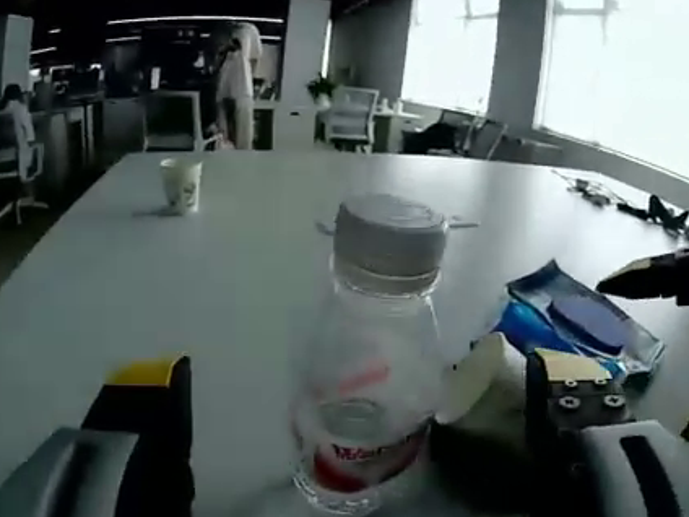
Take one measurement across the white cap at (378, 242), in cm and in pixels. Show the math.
Actual size ~ 3.0 cm
Edge pixels: (334, 231), (441, 258)
Size in the image = sqrt((441 - 334)**2 + (258 - 231)**2) = 110 px
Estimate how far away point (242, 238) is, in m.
0.46
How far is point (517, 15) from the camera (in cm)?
260.5
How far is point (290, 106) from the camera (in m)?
3.07
